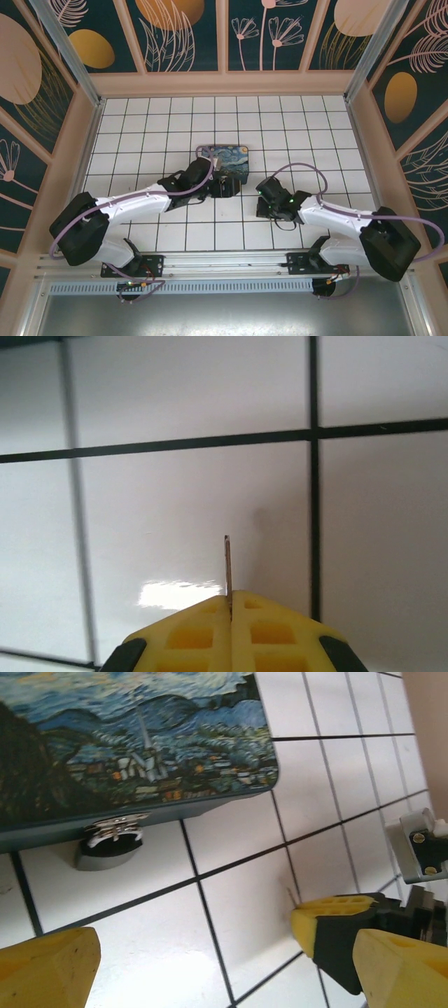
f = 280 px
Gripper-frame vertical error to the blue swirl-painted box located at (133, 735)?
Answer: up by 0.062 m
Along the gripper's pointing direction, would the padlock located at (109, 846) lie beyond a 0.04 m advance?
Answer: yep
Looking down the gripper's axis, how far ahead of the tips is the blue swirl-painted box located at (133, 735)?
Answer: 0.044 m
